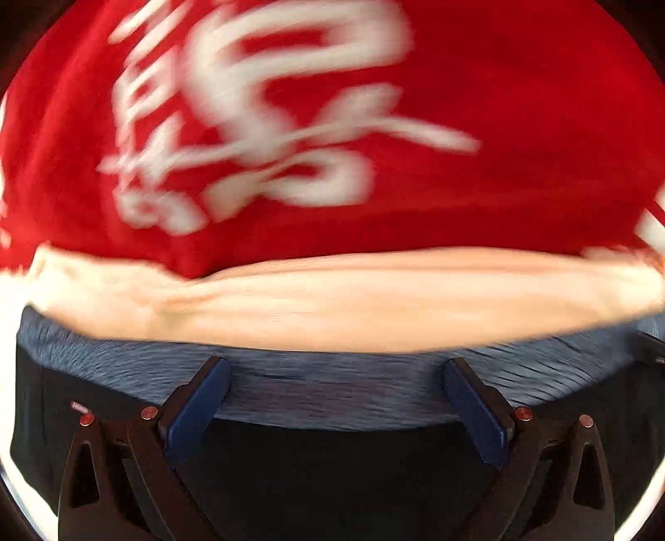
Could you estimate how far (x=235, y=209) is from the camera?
0.11 m

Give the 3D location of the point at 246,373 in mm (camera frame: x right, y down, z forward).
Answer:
(-41, 43, 112)

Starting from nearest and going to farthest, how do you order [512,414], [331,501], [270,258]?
[512,414]
[331,501]
[270,258]

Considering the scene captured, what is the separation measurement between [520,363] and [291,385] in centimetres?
11.6

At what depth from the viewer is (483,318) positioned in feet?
0.38

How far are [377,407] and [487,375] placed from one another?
5.6 centimetres

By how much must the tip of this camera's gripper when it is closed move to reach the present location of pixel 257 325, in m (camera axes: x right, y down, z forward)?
(-0.037, -0.014, -0.010)

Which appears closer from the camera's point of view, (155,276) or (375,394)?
(375,394)

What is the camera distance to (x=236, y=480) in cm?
8.9

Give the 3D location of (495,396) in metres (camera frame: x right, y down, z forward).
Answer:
(0.058, 0.041, 0.072)

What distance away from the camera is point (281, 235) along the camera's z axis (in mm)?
119

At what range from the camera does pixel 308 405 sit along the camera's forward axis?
105 mm

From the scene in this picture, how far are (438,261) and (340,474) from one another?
0.11 m

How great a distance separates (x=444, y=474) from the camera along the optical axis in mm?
84

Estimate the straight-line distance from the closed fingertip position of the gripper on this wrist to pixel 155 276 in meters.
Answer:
0.12

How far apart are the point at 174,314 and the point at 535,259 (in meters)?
0.22

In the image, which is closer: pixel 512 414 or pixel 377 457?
pixel 512 414

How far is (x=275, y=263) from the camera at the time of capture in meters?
0.13

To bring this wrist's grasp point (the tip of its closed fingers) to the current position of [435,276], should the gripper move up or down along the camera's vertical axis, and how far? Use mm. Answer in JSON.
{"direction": "up", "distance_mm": 38}

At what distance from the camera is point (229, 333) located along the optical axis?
12.0 centimetres

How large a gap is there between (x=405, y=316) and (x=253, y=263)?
0.267 feet

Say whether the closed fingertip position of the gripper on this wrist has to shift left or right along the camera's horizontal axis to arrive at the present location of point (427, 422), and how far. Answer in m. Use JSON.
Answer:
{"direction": "right", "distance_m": 0.043}

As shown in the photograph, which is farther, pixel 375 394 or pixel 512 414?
pixel 375 394

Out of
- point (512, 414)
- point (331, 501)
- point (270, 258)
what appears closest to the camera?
point (512, 414)

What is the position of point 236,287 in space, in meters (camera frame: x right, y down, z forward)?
(-0.051, 0.002, 0.127)

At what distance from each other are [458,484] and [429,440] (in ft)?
0.10

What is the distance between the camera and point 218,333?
0.12 meters
